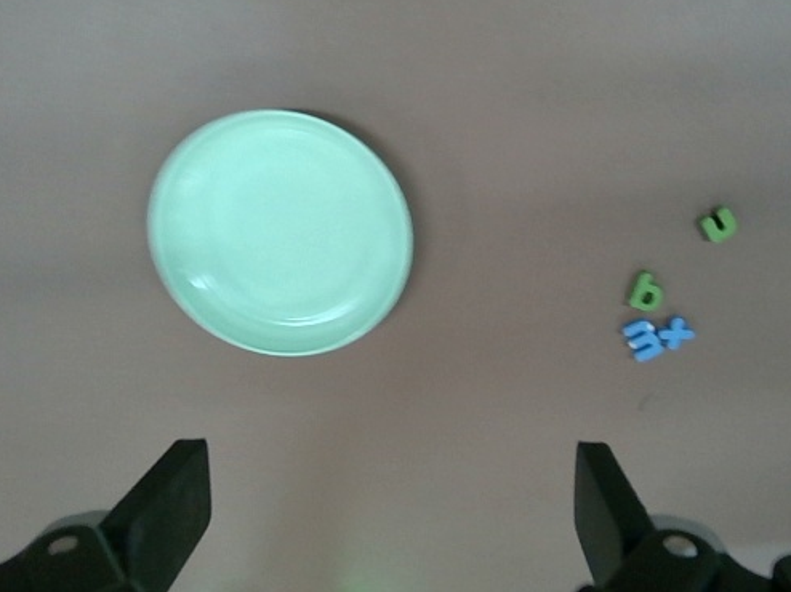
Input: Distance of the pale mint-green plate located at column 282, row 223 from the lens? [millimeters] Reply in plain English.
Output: In camera coordinates, the pale mint-green plate located at column 282, row 223 has a depth of 499 mm.
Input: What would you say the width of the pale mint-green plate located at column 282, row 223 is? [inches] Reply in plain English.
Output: The pale mint-green plate located at column 282, row 223 is approximately 7.9 in in width.
